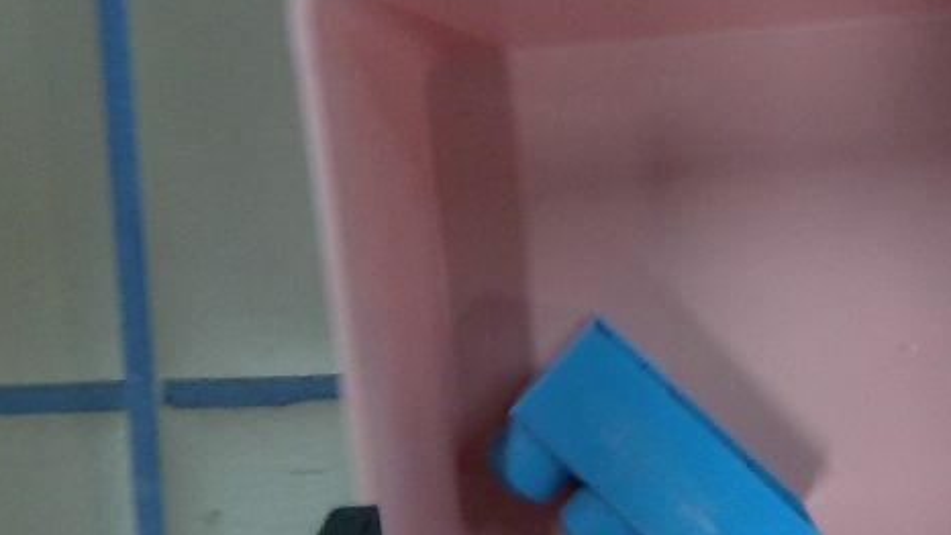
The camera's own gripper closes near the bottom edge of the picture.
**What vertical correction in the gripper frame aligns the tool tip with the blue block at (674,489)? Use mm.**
59 mm down.

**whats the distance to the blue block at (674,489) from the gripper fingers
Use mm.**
157 mm.

